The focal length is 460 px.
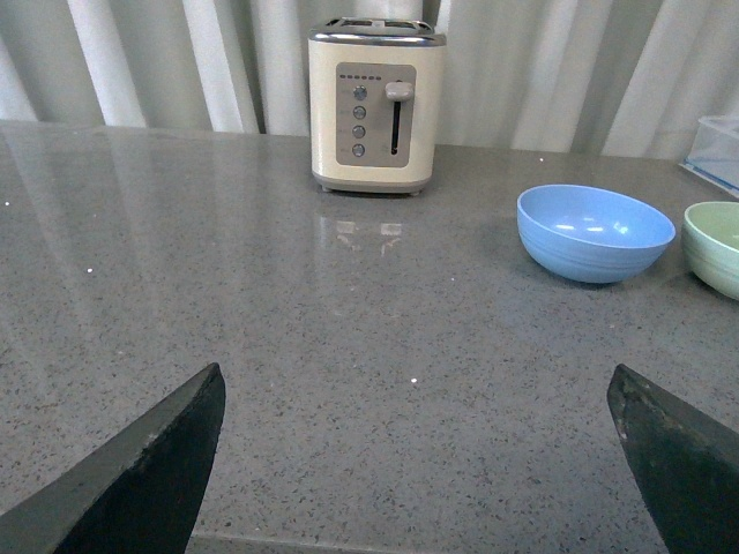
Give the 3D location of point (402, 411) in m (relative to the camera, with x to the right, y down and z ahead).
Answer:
(0.021, 0.078, 0.283)

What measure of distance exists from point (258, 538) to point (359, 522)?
4.8cm

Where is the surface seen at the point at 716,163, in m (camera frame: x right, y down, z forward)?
(0.521, -0.181, 0.684)

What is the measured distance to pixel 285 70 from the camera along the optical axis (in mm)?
724

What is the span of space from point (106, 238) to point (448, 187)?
40.7 cm

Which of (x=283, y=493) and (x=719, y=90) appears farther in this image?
(x=719, y=90)

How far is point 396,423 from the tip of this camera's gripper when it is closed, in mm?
184

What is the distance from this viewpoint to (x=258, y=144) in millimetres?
743

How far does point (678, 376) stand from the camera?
0.32m

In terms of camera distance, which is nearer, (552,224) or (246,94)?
(552,224)

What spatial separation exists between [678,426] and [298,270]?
361 mm

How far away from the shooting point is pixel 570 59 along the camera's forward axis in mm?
690

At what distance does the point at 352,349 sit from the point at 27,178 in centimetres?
53.1

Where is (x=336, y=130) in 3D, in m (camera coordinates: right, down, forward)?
(-0.037, -0.173, 0.521)

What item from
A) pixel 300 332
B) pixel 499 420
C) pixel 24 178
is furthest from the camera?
pixel 24 178

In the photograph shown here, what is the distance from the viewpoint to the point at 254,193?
57.2 centimetres

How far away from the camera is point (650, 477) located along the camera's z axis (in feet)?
0.28

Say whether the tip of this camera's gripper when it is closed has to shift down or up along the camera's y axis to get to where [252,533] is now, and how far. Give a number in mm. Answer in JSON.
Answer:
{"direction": "down", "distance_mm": 96}

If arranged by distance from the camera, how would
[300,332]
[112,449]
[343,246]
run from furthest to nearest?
[343,246] > [300,332] > [112,449]

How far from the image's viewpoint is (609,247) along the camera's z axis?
14.09 inches

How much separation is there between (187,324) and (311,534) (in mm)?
192

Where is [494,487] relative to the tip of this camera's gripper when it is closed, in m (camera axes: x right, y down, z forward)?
(0.057, 0.086, 0.139)

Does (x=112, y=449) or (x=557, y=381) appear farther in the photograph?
(x=557, y=381)

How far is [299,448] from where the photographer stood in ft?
0.84

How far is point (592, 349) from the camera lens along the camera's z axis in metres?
0.34

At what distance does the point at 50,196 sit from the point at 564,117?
738 mm

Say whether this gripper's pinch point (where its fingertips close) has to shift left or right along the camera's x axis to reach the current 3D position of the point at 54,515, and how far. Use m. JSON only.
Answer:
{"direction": "left", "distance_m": 0.050}
